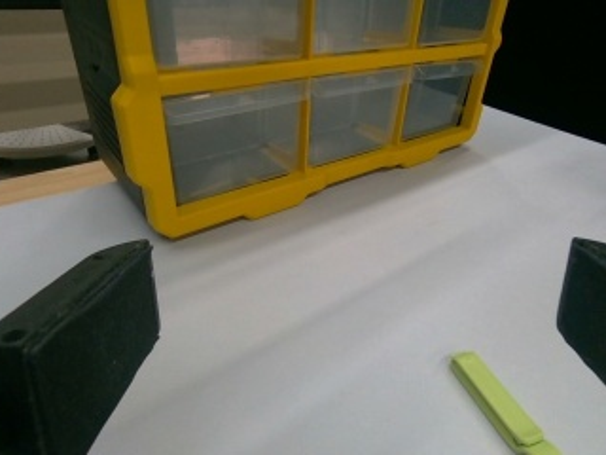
The clip at <500, 402> is how far from the camera, in centimetres? A rough figure will do.
approx. 20 centimetres
Estimate the camera's range to the cabinet at <197, 201>. I need it in centimetres. A rough figure will do.
approx. 32 centimetres
From the camera's viewpoint, is the spot at <457, 158> closer in than the spot at <218, 29>?
no
Along the viewing direction, how far away is the spot at <495, 330>, in centimetres? A rough figure will do.
approx. 25 centimetres
